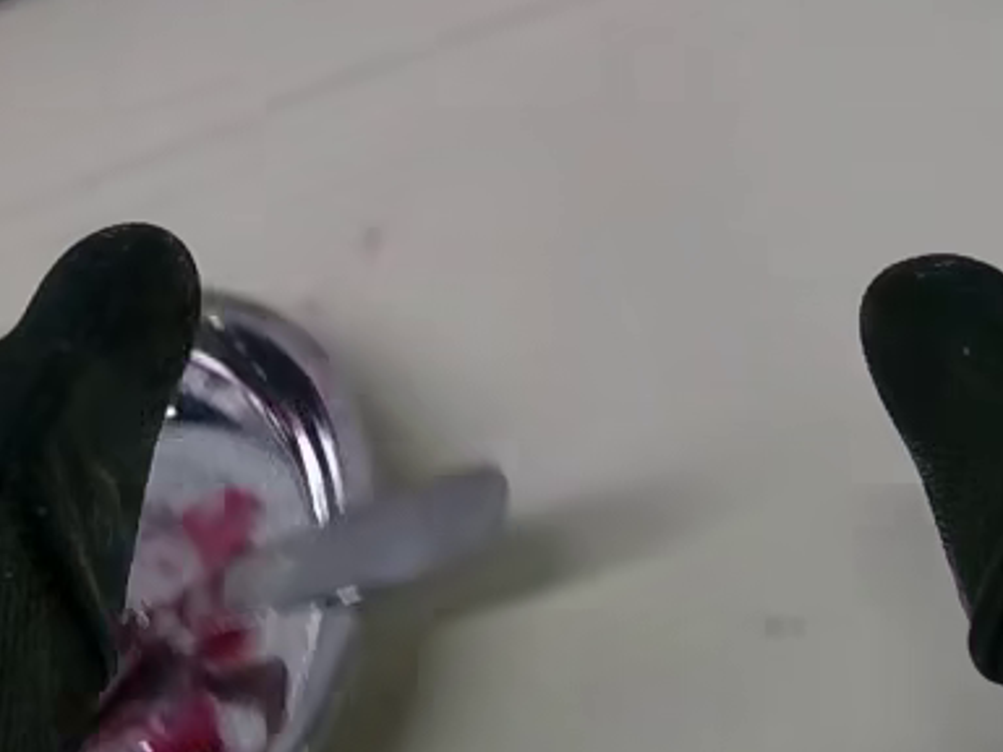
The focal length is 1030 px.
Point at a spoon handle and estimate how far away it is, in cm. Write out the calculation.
Position in the image: (380, 536)
Edges: (235, 601), (507, 492)
Apparent size = sqrt((507 - 235)^2 + (601 - 492)^2) = 293 px
Actual size: about 4.5 cm
Depth = focal length * actual size / apparent size = 1030 * 4.5 / 293 = 15.8 cm
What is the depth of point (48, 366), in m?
0.076
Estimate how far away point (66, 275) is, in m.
0.089
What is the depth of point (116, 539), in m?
0.080
